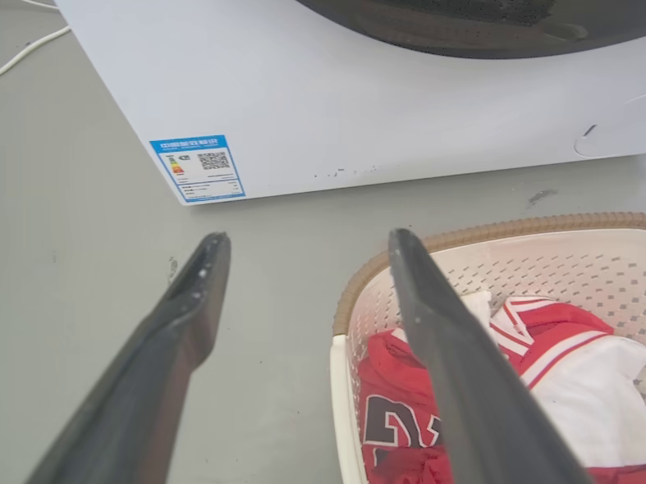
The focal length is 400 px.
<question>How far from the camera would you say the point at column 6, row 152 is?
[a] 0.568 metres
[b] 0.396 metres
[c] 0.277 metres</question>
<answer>a</answer>
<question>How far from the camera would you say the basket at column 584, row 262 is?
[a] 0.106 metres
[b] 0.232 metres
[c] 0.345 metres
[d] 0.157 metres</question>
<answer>c</answer>
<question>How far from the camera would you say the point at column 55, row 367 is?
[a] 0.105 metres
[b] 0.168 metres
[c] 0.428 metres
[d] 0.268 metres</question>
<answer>c</answer>
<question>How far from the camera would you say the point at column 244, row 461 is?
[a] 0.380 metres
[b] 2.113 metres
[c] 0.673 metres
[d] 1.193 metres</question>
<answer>a</answer>
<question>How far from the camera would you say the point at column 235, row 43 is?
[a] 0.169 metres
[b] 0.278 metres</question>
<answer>b</answer>
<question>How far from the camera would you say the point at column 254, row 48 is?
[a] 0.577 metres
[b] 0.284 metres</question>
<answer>b</answer>
